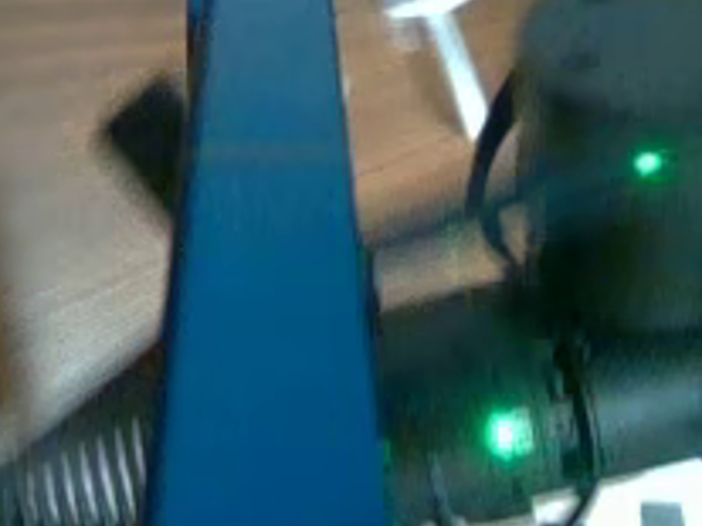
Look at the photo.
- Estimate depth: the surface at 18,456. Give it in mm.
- From where the picture was taken, the surface at 18,456 is about 269 mm away.
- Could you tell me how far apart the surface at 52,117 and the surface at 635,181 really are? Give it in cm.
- The Euclidean distance from the surface at 52,117 to the surface at 635,181 measures 19.3 cm.
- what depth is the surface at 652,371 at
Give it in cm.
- The range from the camera to the surface at 652,371 is 25.3 cm.
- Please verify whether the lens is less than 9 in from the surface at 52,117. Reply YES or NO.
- NO
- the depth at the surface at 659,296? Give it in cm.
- The z-distance from the camera to the surface at 659,296 is 23.8 cm.
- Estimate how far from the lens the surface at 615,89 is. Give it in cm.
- Seen from the camera, the surface at 615,89 lies at a depth of 21.7 cm.
